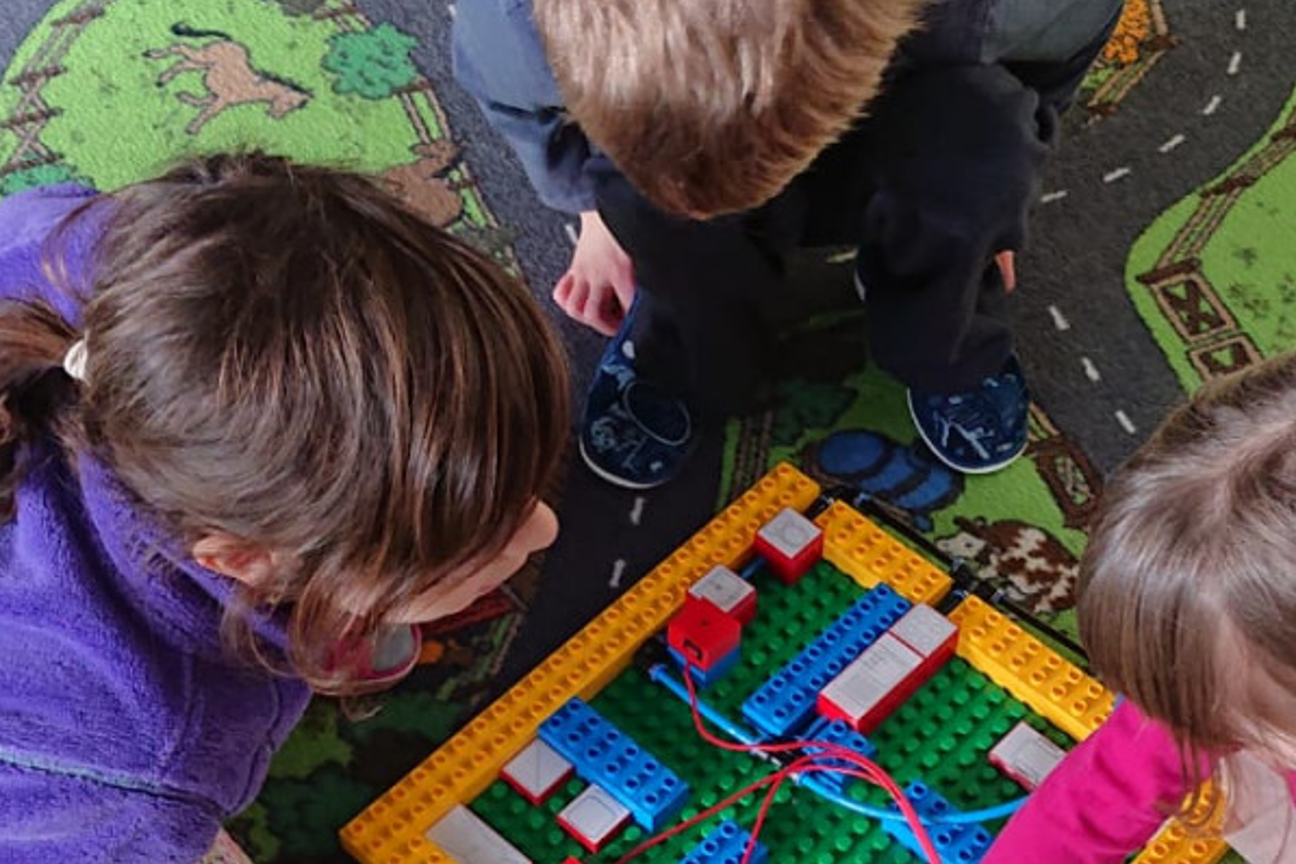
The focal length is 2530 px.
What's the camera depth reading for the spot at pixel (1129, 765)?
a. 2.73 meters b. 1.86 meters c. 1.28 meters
c

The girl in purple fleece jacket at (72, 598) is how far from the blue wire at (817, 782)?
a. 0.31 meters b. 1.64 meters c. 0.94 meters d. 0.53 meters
d

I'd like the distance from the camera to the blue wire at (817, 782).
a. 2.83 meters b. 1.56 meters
b

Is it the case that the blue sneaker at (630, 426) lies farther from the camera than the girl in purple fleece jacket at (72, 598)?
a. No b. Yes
b

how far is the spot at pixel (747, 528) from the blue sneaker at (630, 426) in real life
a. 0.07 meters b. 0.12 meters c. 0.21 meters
b

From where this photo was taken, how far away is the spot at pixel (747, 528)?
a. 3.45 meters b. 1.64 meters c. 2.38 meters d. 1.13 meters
b

